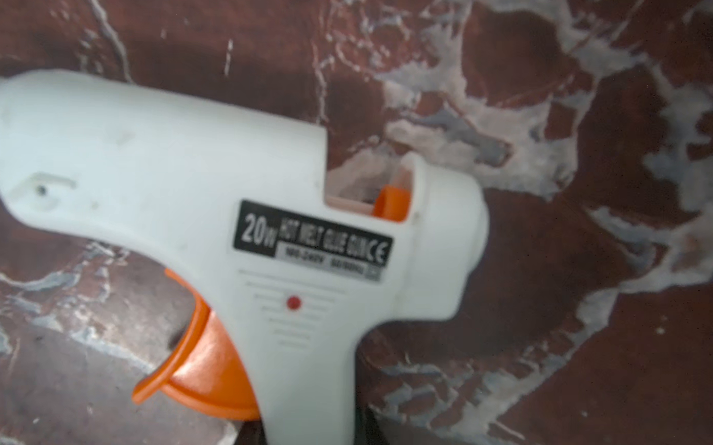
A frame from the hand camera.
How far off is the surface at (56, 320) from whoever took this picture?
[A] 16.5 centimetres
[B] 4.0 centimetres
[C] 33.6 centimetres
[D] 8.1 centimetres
D

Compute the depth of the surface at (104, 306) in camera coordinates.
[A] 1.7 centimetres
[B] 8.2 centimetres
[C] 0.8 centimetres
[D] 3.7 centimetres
B

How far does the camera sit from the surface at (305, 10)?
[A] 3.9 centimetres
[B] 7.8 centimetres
B

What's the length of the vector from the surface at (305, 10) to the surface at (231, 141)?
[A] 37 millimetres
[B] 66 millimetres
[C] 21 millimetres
A

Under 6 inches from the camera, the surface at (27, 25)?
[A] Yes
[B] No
A

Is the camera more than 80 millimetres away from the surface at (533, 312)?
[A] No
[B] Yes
B

